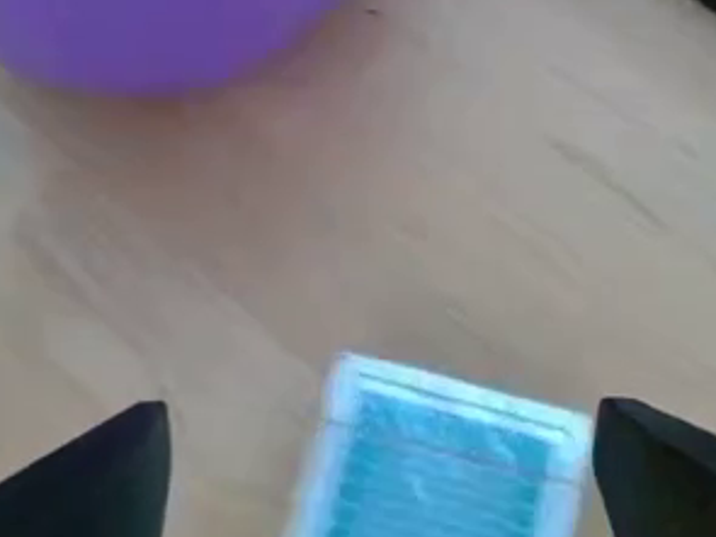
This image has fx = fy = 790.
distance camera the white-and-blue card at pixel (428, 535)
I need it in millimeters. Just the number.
194
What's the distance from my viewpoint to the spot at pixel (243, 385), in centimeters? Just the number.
21.8
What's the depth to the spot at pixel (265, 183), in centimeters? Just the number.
23.2
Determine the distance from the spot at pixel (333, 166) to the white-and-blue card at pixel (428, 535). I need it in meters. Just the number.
0.107
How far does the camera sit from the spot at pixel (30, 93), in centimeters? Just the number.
24.1
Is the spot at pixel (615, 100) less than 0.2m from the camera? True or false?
False
